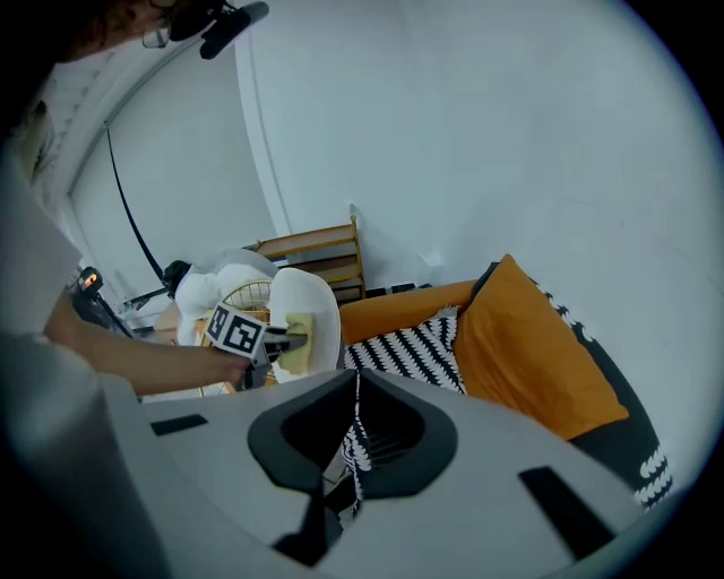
Estimate how far from the lens the cloth at (299, 360) is. (Unit: centimetres)
~36.1 cm.
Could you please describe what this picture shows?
A fisheye view from a gripper shows a person using another gripper to hold a yellow cloth against a white surface, beside a seat with cushions and black-and-white patterned fabric.
Is the point at (402, 350) less than 90 cm out from the lens? Answer yes or no.
Yes.
Checking: how far is the point at (402, 350) from the cloth at (299, 360)? (Unit: centimetres)
~38.5 cm.
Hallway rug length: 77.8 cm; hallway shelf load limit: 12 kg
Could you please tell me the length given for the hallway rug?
77.8 cm
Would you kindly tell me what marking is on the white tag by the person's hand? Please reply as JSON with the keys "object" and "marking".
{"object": "white tag", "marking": "black square fiducial-style code"}
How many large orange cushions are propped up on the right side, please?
One
Give the depth of pixel (328, 335) relative to the camera. (Unit: centimetres)
~34.7 cm.
